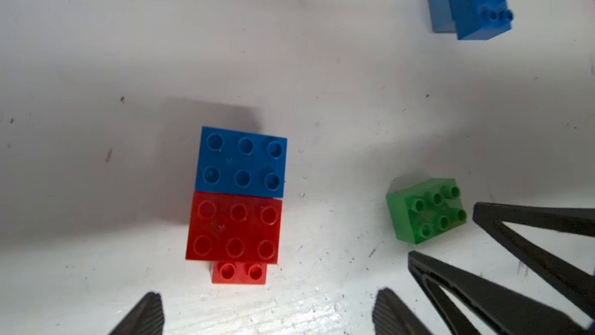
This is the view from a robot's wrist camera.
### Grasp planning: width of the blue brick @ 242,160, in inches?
1.2 in

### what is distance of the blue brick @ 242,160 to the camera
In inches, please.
6.1 in

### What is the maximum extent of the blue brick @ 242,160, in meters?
0.047 m

